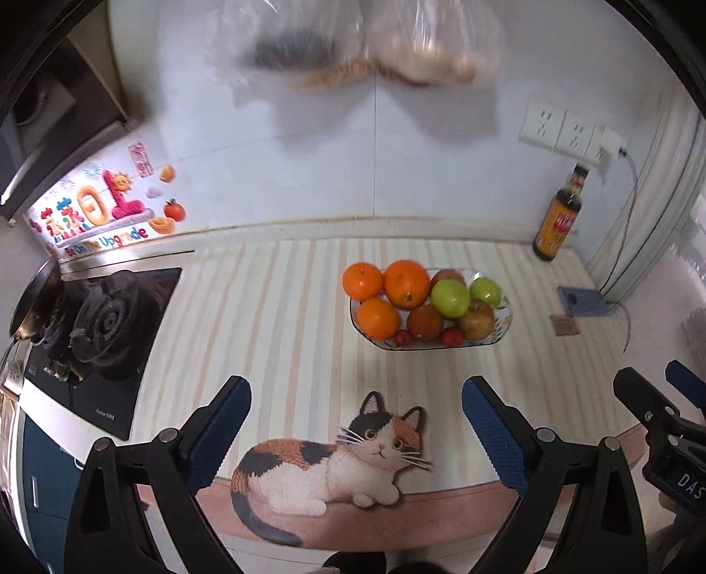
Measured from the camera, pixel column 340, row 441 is 32.9 centimeters away.
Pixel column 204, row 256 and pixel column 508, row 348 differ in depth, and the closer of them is pixel column 508, row 348.
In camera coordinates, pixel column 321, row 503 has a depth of 27.6 centimeters.
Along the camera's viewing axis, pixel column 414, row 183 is 46.6 centimeters out.
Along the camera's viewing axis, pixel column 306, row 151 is 41.0 centimeters out.
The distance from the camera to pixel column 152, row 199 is 45.2 centimeters.
